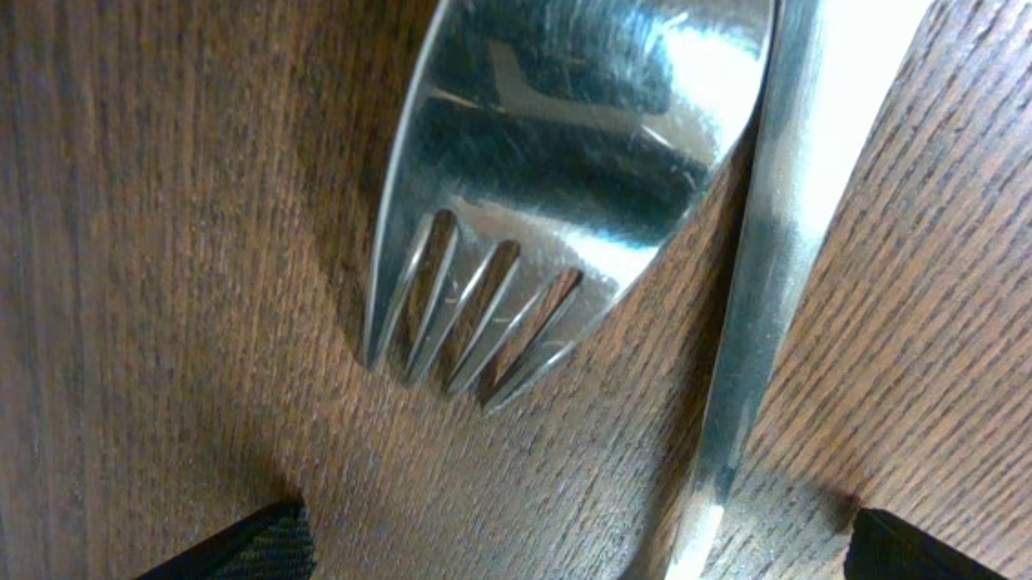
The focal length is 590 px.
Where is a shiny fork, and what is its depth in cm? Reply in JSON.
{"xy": [577, 110], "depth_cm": 5.8}
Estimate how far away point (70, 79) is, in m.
0.063
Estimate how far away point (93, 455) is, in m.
0.089
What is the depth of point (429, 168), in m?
0.062
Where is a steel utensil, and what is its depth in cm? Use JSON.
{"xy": [845, 30], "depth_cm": 6.1}
